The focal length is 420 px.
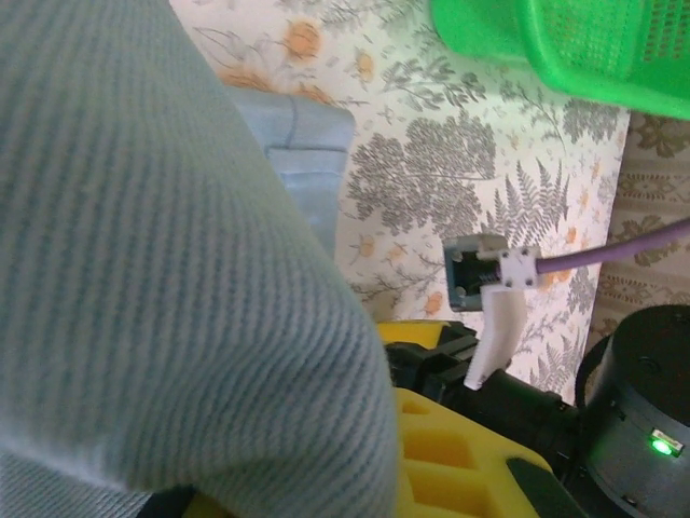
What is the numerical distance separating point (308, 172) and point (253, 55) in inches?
2.72

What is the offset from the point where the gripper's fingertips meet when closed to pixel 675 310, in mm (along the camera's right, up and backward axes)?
(115, 16, -55)

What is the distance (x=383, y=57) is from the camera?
0.269 m

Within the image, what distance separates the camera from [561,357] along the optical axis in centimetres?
52.0

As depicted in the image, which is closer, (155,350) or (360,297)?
(155,350)

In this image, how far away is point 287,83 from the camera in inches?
9.25

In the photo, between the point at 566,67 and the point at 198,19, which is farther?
the point at 566,67

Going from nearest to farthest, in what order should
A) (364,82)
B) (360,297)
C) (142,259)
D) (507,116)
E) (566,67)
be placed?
(142,259)
(566,67)
(364,82)
(360,297)
(507,116)

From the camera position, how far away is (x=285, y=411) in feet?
0.173

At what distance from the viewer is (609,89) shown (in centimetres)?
25.3

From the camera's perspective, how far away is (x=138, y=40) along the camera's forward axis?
63mm

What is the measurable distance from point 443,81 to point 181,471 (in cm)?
30.9

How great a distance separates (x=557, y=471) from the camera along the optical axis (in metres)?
0.184

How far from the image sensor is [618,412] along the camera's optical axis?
0.453 feet

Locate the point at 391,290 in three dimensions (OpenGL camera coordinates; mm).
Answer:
(33, -24, -319)

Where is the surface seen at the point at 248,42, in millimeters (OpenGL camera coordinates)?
(-52, 113, -218)

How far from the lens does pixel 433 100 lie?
303mm

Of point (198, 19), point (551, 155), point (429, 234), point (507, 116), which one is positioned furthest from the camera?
point (551, 155)

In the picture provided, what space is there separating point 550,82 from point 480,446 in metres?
0.221

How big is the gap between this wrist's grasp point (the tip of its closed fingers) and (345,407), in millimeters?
43

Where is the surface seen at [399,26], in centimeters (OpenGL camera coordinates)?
(3.3, 15.2, -27.1)

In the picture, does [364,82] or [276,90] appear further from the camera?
[364,82]

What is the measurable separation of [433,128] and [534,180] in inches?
5.86

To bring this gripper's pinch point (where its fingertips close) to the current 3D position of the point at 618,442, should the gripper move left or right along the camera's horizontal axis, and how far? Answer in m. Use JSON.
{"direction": "right", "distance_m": 0.091}

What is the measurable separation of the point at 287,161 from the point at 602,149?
39.7 cm

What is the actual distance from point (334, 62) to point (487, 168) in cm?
16.9

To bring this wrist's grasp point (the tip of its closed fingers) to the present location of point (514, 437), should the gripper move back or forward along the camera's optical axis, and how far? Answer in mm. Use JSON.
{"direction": "forward", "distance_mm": 103}
